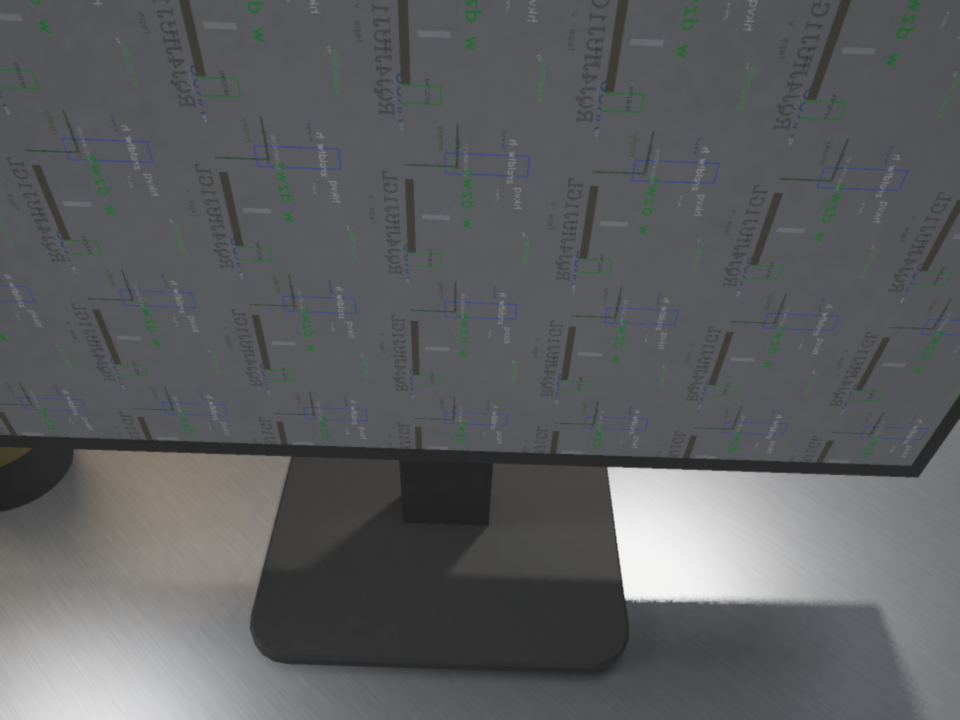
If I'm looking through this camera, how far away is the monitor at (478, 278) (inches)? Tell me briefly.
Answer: About 13.1 inches.
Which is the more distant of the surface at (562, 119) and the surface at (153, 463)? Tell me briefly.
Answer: The surface at (153, 463) lies farther out.
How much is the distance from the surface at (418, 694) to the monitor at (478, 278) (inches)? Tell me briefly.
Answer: It comes to 9.3 inches.
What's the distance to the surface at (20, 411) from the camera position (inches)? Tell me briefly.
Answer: Its depth is about 15.6 inches.
